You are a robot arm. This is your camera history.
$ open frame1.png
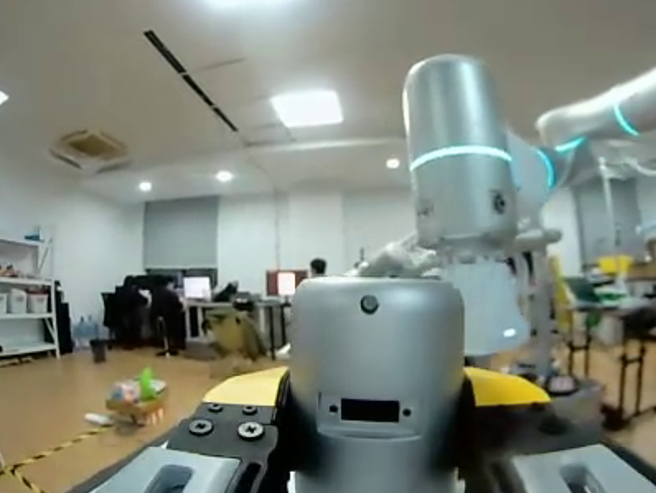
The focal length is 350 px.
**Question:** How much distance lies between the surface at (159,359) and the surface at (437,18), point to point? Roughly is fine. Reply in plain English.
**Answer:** That's roughly 465 cm.

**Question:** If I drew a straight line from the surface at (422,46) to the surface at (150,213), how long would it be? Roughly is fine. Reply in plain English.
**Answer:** Just about 496 cm.

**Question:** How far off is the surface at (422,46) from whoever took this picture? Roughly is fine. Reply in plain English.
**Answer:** The depth is 218 cm.

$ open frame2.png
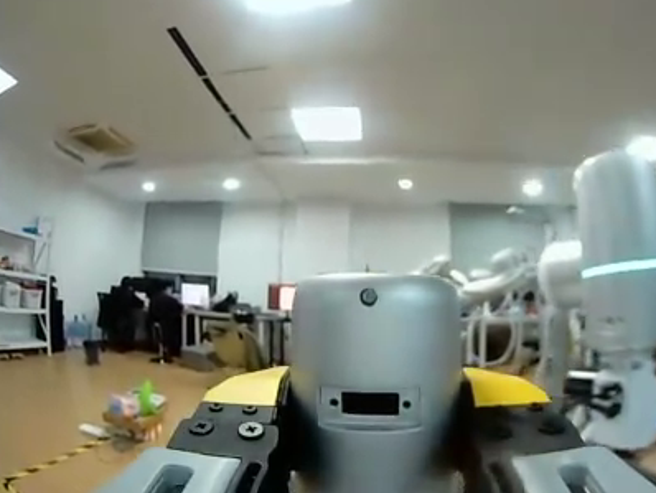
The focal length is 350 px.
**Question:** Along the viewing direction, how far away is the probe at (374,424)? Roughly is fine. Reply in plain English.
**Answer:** Somewhere near 8 cm.

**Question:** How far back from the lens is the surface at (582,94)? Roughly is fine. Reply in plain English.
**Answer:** 206 cm, roughly.

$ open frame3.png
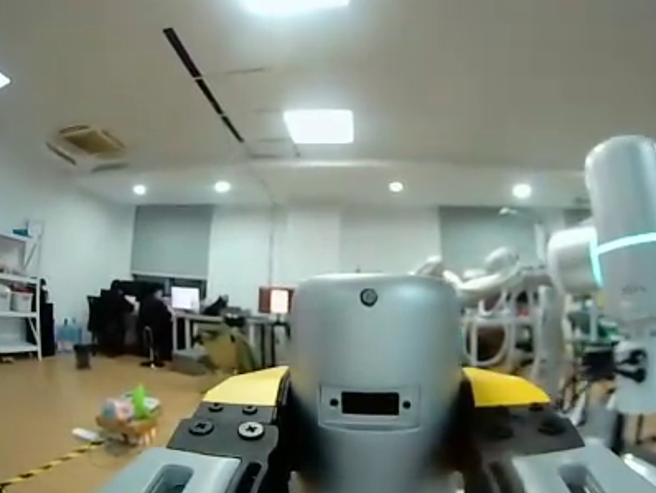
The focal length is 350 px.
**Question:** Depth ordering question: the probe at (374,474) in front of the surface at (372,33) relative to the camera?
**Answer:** Yep

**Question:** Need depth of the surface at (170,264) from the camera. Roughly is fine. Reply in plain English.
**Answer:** The depth is 503 cm.

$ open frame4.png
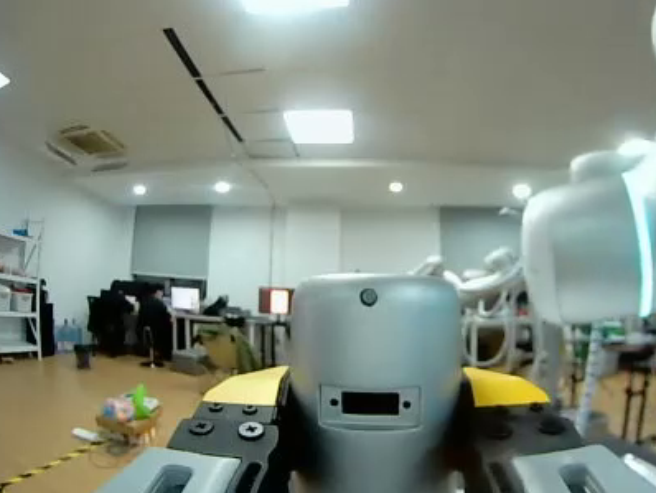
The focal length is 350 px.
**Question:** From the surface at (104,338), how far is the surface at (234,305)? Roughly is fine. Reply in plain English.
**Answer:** It comes to 216 cm.

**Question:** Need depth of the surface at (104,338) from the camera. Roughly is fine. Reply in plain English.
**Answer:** The surface at (104,338) sits about 429 cm away.

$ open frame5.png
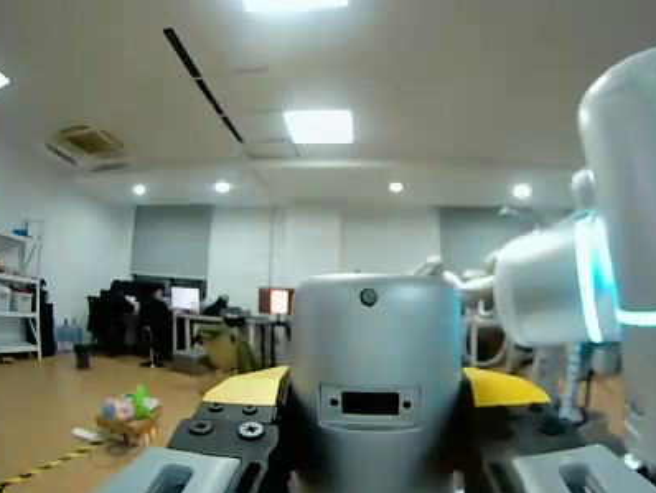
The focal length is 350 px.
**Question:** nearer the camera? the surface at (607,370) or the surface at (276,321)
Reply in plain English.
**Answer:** The surface at (607,370) is nearer.

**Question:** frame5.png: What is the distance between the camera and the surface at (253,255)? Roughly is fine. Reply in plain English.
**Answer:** Estimated at 495 cm.

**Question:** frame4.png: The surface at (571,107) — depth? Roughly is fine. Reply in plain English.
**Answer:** 230 cm or so.

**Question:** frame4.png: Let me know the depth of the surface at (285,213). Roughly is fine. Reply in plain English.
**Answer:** Close to 499 cm.

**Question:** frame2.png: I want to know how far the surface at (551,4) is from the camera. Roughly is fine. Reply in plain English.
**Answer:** 130 cm.

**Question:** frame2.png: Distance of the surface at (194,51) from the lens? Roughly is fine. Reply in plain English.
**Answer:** Its depth is about 202 cm.

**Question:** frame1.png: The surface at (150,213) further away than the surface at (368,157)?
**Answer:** Yep

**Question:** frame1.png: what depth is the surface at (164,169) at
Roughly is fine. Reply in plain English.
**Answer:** Approximately 423 cm.

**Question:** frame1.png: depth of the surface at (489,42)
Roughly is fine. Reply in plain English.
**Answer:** It's 202 cm away.

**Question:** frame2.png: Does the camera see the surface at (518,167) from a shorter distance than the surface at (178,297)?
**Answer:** Yep

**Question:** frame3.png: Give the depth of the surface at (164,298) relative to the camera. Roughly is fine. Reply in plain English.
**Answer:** About 486 cm from the camera.

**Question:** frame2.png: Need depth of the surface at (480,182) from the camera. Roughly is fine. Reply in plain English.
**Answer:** I'd estimate 411 cm.

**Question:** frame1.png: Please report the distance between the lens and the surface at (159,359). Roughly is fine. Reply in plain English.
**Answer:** The camera is 397 cm from the surface at (159,359).

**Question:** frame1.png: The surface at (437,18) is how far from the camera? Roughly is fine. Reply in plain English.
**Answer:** Approximately 185 cm.

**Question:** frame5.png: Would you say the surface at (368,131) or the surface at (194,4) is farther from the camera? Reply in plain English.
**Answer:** The surface at (368,131), I'd say.

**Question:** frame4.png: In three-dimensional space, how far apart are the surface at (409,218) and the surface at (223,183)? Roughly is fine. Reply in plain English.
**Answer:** Roughly 260 cm.

